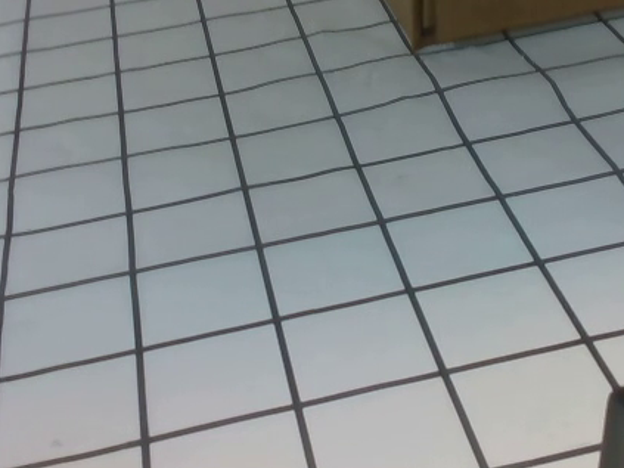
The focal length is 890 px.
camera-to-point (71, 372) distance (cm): 29
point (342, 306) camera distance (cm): 30
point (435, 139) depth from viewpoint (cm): 36
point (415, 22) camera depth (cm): 41
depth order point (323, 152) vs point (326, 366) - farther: point (323, 152)
